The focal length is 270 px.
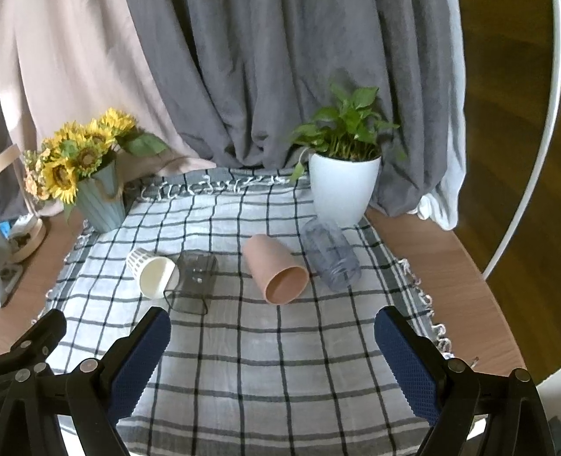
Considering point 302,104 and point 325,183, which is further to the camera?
point 302,104

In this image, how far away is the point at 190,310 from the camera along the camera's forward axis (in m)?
0.386

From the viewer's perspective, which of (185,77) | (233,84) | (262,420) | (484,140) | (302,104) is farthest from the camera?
(302,104)

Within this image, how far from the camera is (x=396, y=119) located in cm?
48.8

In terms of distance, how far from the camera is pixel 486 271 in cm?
39.9

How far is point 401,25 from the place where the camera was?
0.324 metres

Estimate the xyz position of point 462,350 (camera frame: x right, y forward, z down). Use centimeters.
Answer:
(27.9, 30.3, 18.4)

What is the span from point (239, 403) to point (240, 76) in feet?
2.012

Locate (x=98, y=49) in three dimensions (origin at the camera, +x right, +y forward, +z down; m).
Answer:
(-0.411, 0.397, -0.413)

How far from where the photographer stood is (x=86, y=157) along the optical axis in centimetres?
39.4

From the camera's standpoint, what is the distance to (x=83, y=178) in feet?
1.404

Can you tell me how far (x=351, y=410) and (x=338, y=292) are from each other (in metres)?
0.191

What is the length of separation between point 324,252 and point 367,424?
0.257 metres

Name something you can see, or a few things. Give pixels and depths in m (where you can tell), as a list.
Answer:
- dark clear square cup [193, 280]
- white checked paper cup [152, 269]: 0.380 m
- pink cup [276, 268]: 0.362 m
- clear ribbed cup [330, 255]
- white potted plant [342, 187]: 0.469 m

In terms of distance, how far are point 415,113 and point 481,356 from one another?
1.402ft

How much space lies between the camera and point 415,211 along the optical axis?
56.5 cm

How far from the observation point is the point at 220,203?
2.015 ft

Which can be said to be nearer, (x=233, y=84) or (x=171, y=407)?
(x=171, y=407)
